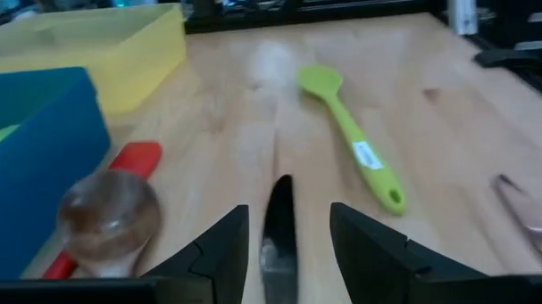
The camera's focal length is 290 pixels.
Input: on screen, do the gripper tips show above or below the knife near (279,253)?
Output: above
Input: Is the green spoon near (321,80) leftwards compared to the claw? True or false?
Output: false
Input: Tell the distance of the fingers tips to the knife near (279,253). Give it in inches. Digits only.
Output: 2.4
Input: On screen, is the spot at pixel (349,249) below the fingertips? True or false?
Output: true
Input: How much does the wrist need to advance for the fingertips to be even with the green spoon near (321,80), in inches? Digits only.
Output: 8.0
